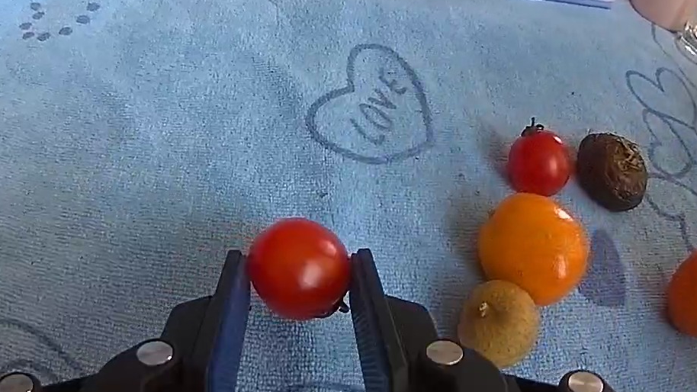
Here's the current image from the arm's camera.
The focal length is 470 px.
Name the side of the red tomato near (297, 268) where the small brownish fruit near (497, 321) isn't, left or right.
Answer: Left
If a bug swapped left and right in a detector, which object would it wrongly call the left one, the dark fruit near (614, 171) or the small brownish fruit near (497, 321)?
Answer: The dark fruit
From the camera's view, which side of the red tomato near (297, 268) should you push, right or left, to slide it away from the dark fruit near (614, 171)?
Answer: Right
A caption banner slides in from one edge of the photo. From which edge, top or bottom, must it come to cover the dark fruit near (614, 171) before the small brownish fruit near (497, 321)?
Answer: Top
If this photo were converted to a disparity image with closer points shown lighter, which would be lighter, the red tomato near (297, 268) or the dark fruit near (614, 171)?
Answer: The red tomato
